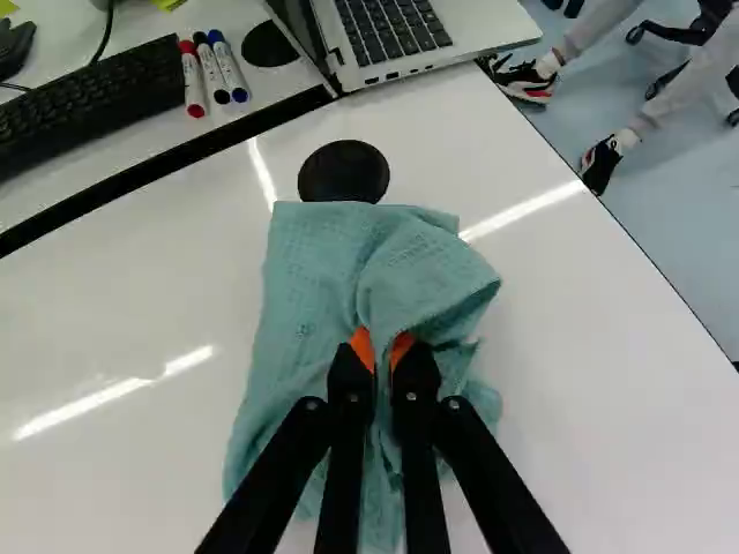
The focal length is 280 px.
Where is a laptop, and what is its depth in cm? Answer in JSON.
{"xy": [398, 35], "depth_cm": 29.8}
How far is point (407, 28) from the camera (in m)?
0.30
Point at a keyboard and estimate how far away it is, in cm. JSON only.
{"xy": [94, 103], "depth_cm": 28.9}
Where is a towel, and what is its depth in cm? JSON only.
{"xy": [313, 290], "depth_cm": 19.0}
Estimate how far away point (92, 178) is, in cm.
28.6
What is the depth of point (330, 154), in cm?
27.7
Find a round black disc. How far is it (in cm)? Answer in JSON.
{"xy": [344, 172], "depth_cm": 27.0}
